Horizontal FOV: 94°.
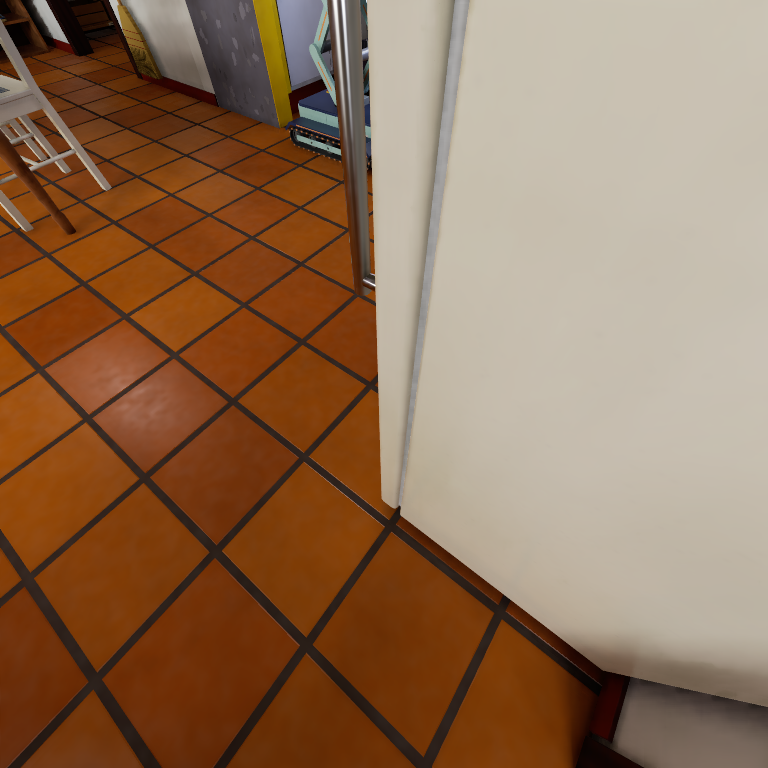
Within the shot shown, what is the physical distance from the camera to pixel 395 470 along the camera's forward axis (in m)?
0.70

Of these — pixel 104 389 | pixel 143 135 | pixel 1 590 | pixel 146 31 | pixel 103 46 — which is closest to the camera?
pixel 1 590

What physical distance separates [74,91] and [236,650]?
407.7 cm

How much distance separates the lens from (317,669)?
2.568ft

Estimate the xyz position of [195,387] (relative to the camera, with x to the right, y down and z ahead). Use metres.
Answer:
(-0.643, 0.012, 1.204)

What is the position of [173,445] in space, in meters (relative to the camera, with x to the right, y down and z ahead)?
(-0.646, 0.189, 1.084)

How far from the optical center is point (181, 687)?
2.514 ft

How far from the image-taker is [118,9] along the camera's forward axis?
97.23 inches

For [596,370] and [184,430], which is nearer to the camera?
[596,370]

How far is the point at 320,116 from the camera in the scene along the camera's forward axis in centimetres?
206.9

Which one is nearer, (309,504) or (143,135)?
(309,504)

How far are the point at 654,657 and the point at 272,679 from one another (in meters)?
0.73

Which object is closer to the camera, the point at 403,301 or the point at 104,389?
the point at 403,301

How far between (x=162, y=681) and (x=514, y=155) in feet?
3.66

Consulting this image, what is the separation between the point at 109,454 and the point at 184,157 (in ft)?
6.41

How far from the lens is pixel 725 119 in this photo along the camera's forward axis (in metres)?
0.14

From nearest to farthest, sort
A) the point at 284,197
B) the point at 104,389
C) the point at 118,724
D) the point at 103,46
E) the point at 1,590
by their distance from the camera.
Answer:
1. the point at 118,724
2. the point at 1,590
3. the point at 104,389
4. the point at 284,197
5. the point at 103,46

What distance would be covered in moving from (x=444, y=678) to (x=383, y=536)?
32.0 centimetres

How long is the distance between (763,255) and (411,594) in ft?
3.00

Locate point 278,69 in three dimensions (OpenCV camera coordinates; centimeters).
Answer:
(-64.5, -192.4, 216.0)

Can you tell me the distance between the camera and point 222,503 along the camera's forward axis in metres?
0.99

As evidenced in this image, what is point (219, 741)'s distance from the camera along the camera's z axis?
0.72 meters

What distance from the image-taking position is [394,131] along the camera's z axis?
22.5 centimetres
